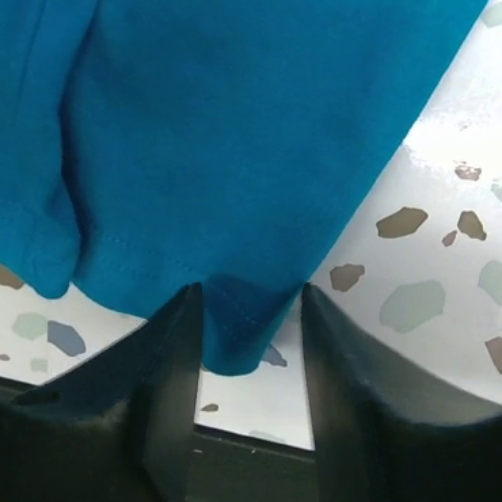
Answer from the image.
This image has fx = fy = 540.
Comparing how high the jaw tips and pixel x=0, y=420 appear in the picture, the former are higher.
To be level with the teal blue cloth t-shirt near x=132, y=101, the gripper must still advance 3.4 cm.
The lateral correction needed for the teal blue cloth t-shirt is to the left.
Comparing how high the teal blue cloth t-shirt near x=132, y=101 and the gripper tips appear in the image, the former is higher.
